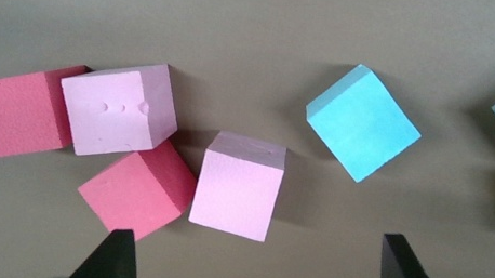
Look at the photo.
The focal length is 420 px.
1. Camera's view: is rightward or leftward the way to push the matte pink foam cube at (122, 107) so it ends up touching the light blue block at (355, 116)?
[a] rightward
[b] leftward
[a] rightward
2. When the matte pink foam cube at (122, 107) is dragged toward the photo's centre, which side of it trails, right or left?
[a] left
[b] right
[a] left
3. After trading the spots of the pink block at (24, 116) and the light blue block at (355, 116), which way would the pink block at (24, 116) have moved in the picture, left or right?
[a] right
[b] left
[a] right
